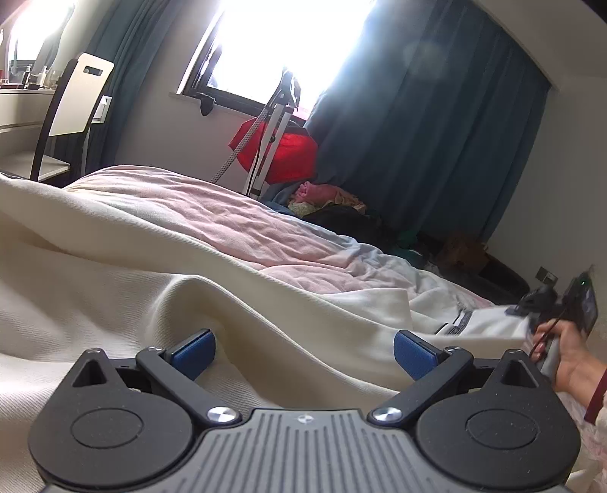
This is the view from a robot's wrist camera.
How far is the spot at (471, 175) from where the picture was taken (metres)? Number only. 1.60
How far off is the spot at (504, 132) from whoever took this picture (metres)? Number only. 1.46
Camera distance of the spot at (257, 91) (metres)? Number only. 1.45
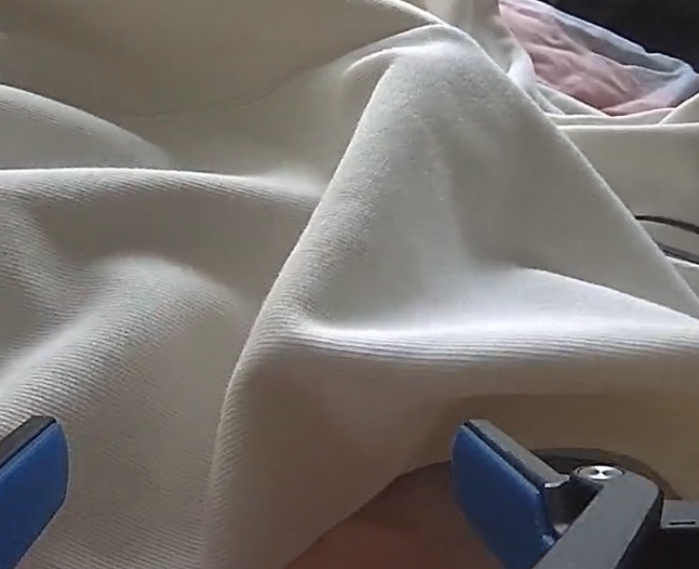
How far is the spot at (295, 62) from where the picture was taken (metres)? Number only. 0.31
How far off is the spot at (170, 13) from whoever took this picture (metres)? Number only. 0.30
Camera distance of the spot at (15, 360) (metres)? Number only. 0.20
